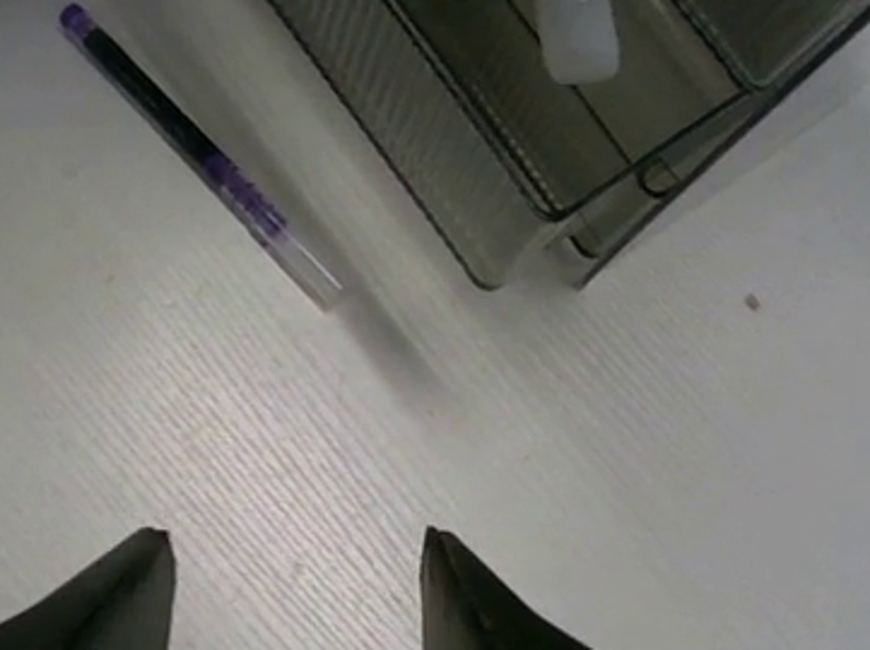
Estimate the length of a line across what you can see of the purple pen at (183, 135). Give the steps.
True span ≈ 14.1 cm
Opposite edges: (64, 7), (335, 298)
Span in the image = √((335 − 64)² + (298 − 7)²) = 398 px
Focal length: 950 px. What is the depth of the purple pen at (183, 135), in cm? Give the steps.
Distance from the camera = focal length × true span / span in the image = 950 × 14.1 / 398 = 33.7 cm
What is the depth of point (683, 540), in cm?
33.2
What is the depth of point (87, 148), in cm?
32.7
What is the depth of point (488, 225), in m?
0.256
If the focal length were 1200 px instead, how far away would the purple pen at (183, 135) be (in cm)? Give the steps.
Distance from the camera = focal length × true span / span in the image = 1200 × 14.1 / 398 = 42.5 cm
